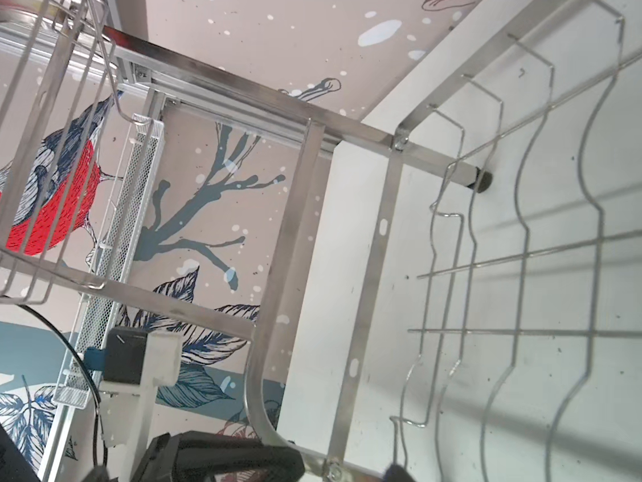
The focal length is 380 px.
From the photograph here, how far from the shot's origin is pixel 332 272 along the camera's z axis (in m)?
0.60

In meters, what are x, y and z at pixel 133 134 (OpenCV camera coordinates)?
(-0.361, -0.191, 0.693)

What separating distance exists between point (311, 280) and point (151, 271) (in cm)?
29.9

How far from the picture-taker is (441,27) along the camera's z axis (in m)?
0.52

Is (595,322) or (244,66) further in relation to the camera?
(244,66)

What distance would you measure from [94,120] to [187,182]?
203 mm

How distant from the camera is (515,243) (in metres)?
0.28

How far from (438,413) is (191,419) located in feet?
1.73

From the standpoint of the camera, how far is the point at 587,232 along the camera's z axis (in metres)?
0.24

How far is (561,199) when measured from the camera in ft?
0.85

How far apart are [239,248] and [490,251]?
1.705 feet

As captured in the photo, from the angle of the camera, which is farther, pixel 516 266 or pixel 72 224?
pixel 72 224

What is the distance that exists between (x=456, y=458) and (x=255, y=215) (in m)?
0.56

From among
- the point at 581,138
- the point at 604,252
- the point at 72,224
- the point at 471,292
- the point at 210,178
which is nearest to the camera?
the point at 604,252

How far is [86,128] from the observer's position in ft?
2.18

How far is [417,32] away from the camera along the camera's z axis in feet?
1.75

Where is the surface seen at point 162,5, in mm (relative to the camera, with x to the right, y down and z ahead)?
(-236, -324, 551)

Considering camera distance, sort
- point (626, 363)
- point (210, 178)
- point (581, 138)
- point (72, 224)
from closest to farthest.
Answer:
point (626, 363) < point (581, 138) < point (72, 224) < point (210, 178)

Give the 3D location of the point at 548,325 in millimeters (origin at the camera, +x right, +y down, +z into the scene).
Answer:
(125, 46, 244)

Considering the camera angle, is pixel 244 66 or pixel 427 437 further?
pixel 244 66

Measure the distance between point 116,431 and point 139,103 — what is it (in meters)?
0.64

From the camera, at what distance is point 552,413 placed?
8.97 inches

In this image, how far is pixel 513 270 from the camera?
0.28 metres
